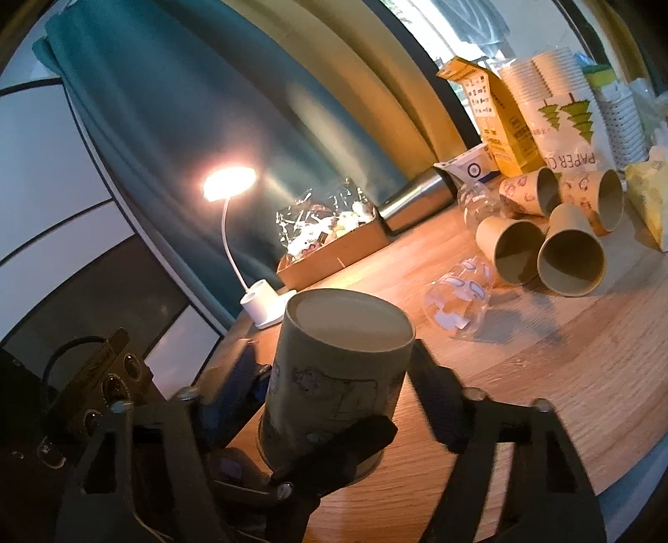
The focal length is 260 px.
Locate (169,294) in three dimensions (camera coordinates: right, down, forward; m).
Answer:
(-0.412, 0.051, 0.565)

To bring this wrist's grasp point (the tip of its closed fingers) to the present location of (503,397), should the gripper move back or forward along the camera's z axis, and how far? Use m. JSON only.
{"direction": "forward", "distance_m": 0.022}

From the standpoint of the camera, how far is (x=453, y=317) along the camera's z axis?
0.766 ft

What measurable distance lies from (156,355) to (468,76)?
84.6 cm

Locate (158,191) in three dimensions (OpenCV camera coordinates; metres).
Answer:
(-0.447, -0.217, 0.535)

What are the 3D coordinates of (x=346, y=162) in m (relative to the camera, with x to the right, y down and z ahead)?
(0.035, -0.241, 0.518)

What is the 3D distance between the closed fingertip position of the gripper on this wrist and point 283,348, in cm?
4.3

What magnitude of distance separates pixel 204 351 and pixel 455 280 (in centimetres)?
60.2

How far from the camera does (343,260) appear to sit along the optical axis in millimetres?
549

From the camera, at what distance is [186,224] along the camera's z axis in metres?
0.580

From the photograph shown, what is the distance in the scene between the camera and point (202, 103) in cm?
47.0

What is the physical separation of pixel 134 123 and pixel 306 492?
2.666ft

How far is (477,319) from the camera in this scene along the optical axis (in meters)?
0.224

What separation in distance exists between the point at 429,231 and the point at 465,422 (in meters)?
0.441

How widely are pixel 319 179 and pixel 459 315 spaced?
0.481 meters

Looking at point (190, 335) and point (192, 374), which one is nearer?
point (192, 374)

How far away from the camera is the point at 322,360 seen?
8.1 cm

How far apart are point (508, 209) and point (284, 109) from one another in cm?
52.3

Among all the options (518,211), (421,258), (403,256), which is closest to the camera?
(518,211)

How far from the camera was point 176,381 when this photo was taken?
1.550ft

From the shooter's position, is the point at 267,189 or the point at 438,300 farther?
the point at 267,189

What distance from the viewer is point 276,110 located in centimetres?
51.9

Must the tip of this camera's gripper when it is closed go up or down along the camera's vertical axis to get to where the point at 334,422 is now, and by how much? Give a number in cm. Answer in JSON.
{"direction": "down", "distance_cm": 1.8}

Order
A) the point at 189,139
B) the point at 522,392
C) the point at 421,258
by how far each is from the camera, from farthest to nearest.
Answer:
the point at 189,139 > the point at 421,258 > the point at 522,392

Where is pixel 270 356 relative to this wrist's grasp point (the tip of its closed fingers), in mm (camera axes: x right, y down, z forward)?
(-107, 109, 298)

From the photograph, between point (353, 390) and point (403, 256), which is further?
point (403, 256)

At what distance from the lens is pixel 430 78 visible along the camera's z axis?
0.439m
